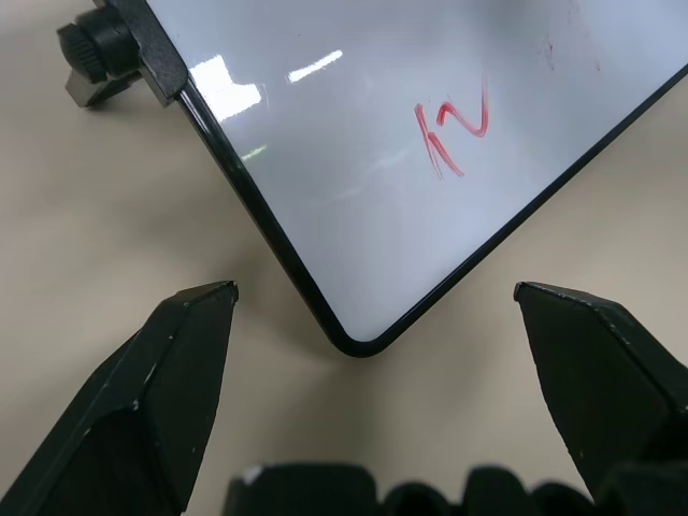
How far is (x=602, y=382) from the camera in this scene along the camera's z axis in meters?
0.07

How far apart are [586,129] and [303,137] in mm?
112

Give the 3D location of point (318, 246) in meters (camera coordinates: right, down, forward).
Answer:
(-0.006, -0.003, 0.103)

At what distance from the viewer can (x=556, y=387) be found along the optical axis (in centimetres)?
8.6

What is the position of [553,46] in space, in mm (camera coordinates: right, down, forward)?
(72, -74, 143)

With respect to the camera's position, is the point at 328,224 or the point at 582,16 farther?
the point at 582,16

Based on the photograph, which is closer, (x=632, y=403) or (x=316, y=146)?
(x=632, y=403)

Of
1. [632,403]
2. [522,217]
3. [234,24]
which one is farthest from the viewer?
[522,217]

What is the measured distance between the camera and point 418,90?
117 millimetres

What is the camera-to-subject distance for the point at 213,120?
0.09 metres

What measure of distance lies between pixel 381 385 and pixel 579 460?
55 mm

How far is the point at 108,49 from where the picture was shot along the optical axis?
7.9 cm

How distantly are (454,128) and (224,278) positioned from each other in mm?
78

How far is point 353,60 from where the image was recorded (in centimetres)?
10.8

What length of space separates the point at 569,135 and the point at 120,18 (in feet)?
0.46

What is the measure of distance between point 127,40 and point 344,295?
7.1 centimetres

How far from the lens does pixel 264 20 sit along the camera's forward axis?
0.321ft

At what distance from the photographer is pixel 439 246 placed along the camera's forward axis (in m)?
0.12

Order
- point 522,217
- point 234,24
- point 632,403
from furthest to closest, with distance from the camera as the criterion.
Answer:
point 522,217, point 234,24, point 632,403

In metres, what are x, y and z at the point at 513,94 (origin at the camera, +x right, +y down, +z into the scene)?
(0.054, -0.053, 0.134)

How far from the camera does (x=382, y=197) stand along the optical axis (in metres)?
0.11

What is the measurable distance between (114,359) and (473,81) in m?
0.12

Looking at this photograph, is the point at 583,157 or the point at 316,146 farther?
the point at 583,157
